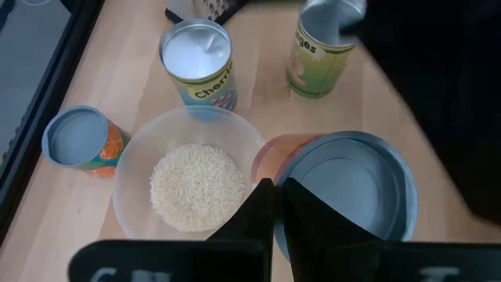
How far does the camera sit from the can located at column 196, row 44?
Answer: 24 centimetres
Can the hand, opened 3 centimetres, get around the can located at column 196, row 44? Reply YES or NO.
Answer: NO
